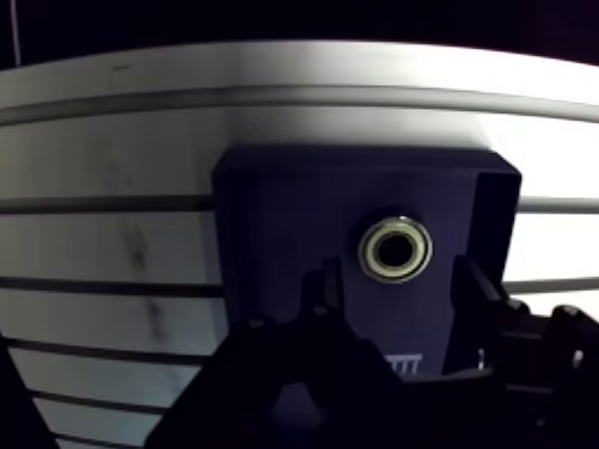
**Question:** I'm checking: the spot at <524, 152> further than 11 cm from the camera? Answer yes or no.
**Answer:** yes

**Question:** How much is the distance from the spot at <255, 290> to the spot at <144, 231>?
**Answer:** ~6.4 cm

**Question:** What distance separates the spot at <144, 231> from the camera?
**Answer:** ~22.1 cm

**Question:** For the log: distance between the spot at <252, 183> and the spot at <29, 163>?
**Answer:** ~12.0 cm

